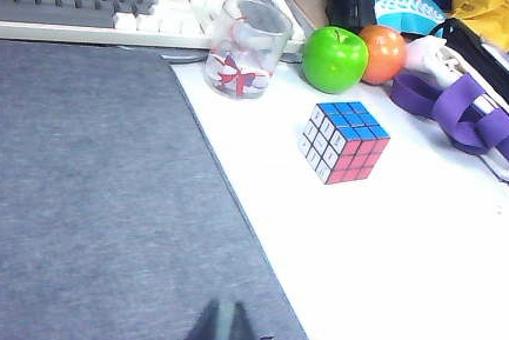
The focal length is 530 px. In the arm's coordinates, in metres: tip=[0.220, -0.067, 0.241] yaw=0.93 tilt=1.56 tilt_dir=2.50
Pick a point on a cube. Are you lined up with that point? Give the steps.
Cube: at (342, 140)
Where the gripper would land if lowered vertically: below the image
Error right in the image ~ 0.119 m
Error up in the image ~ 0.341 m
Image right, in the arm's axes = (cos(yaw), sin(yaw)) = (cos(0.93), sin(0.93)) = (0.598, 0.802)
Image up, in the arm's axes = (-sin(yaw), cos(yaw)) = (-0.802, 0.598)
Move = error right * image right + error up * image up = 0.119 * (0.598, 0.802) + 0.341 * (-0.802, 0.598) = (-0.202, 0.299) m
Target = tip + move = (0.220, -0.067) + (-0.202, 0.299) = (0.018, 0.232) m
Length of the move = sqrt((-0.202)**2 + 0.299**2) = 0.361 m
Lined up (within 0.02 m)? 0.361 >= 0.02, so no
